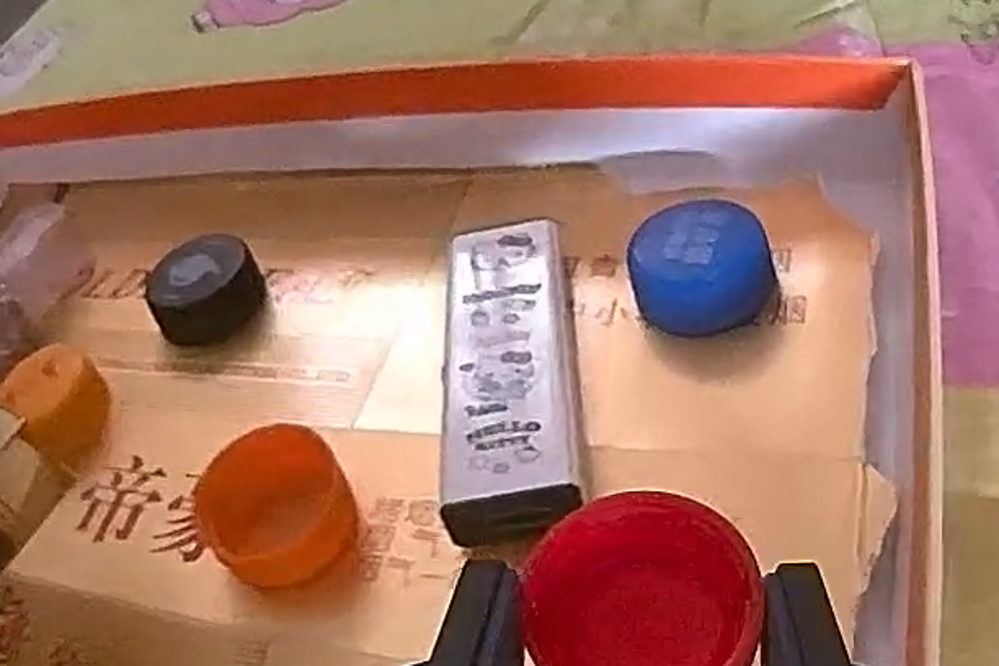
**What's the camera depth reading for the blue cap located at <699, 253>?**
203 millimetres

**Which has the lower depth value, the black cap located at <209, 283> or the red cap located at <645, 599>?**
The red cap

**teleop here, will the blue cap located at <699, 253> fit between the pads at 40 millimetres open? (Y/N)**
Y

